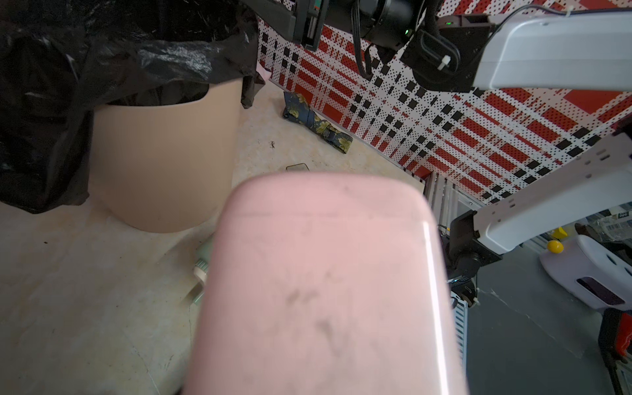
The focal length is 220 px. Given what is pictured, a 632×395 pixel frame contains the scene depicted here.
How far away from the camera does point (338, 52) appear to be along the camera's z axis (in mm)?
617

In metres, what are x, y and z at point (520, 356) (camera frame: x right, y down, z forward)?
(0.415, 0.312, 0.456)

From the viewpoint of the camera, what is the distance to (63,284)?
290 mm

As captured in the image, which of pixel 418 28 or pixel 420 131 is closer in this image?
pixel 418 28

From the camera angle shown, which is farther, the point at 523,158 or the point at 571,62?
the point at 523,158

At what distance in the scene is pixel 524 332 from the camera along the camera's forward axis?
0.492m

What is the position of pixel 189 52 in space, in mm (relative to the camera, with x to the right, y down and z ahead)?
(-92, -95, 157)

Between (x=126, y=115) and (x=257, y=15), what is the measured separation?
0.153m

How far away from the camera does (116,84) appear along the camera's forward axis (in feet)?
0.465

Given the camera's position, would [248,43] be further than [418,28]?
No

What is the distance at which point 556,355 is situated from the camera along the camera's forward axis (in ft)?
1.597

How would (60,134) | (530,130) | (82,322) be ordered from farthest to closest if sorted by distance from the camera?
(530,130) > (82,322) > (60,134)

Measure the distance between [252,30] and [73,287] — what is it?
37.8cm

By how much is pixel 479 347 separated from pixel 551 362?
193 mm

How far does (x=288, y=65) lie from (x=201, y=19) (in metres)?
0.450

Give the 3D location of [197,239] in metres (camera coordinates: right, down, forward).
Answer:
(-0.204, 0.070, 0.373)

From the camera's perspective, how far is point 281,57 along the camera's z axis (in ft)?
2.292

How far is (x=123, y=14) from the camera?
0.276 metres

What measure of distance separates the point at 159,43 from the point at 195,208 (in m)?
0.238

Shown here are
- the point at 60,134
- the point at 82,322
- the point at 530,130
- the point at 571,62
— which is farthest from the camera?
the point at 530,130

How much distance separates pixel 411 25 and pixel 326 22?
0.307 feet

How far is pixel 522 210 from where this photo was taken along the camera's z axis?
0.317m

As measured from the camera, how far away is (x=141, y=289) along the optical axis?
12.35 inches
